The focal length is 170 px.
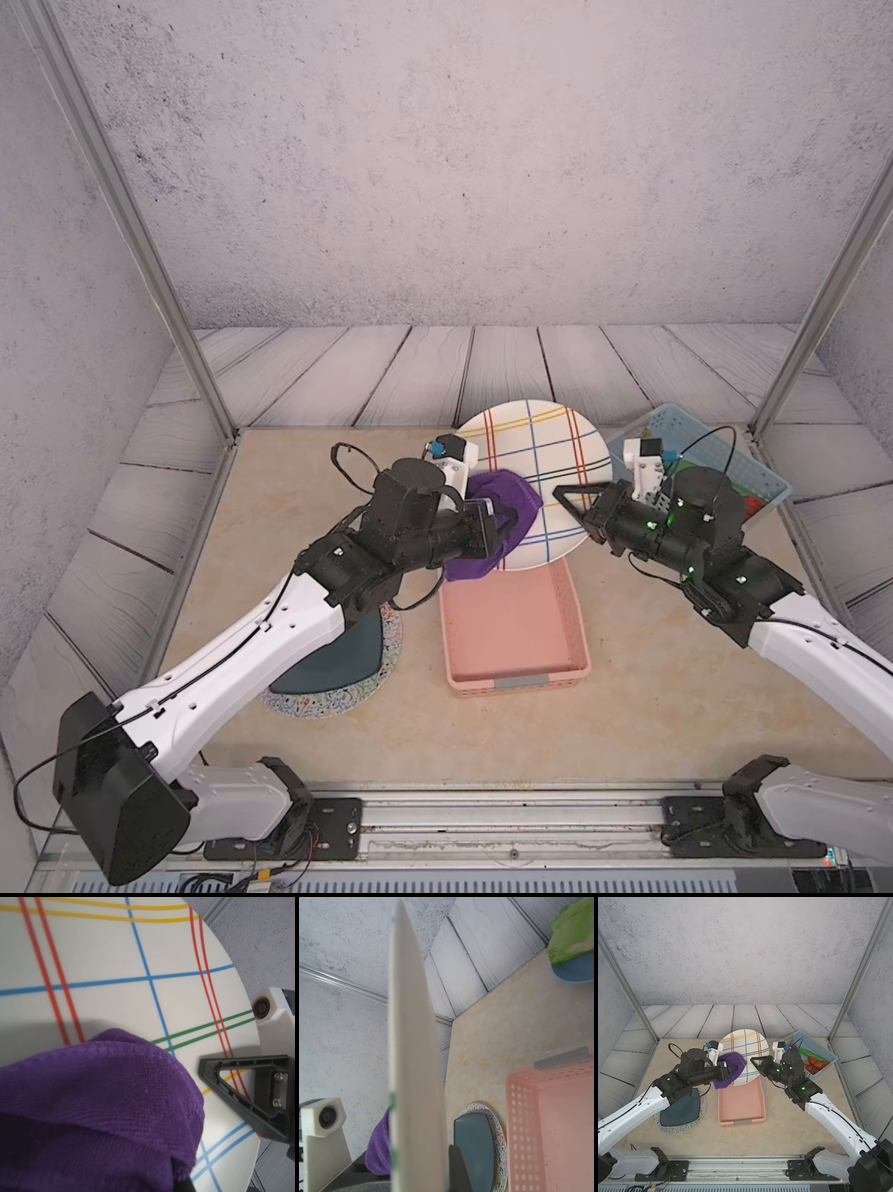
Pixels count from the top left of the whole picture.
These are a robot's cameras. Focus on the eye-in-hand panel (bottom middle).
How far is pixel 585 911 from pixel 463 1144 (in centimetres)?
55.0

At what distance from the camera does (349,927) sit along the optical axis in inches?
18.61

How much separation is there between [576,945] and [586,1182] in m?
0.357

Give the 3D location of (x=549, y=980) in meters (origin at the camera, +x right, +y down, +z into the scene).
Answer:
(0.235, -0.136, 0.426)

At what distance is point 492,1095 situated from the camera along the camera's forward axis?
0.492 metres

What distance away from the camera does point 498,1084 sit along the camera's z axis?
48.3 centimetres

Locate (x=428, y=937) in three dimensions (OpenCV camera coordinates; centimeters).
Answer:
(-5.2, -28.0, 49.6)

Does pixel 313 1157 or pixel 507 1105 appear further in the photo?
pixel 507 1105

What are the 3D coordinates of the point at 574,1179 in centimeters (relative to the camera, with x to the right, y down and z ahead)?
(20.5, 20.3, 28.4)

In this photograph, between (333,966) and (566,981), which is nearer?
(566,981)

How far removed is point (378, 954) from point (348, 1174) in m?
0.570

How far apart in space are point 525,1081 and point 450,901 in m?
0.408

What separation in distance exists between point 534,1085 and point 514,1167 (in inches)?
6.02

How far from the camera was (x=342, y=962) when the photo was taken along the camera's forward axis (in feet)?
1.930

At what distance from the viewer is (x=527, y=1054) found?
1.402 ft

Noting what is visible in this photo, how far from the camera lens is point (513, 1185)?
290mm

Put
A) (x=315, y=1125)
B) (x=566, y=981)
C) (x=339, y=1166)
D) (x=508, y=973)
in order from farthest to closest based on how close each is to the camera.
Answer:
(x=508, y=973), (x=566, y=981), (x=339, y=1166), (x=315, y=1125)

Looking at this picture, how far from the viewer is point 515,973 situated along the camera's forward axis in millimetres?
530

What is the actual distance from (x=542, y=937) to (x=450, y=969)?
25.7 cm

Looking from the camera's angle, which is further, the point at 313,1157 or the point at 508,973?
the point at 508,973

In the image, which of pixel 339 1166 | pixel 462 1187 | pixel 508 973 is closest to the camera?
pixel 462 1187

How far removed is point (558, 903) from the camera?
38.8 centimetres

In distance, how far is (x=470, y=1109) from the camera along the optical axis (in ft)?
1.818
